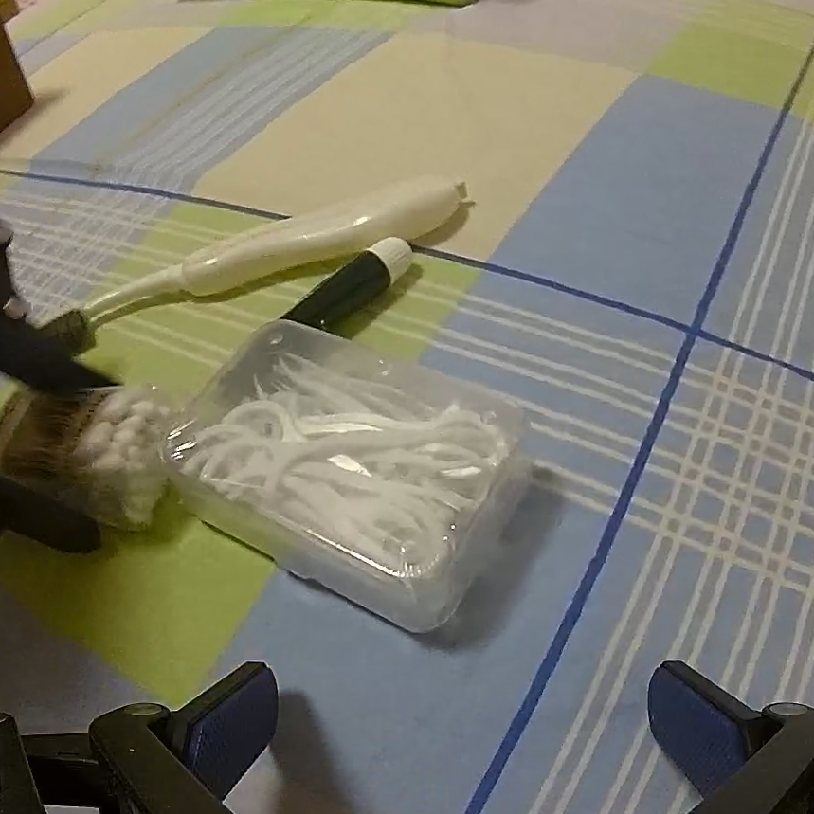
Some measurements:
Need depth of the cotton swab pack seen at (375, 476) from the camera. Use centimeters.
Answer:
Its depth is about 17.6 centimeters.
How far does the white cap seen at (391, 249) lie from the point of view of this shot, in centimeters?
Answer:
Roughly 23.4 centimeters.
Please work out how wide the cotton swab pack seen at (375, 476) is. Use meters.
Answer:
Best guess: 0.064 meters.
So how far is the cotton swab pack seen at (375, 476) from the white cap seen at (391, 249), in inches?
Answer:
3.9 inches
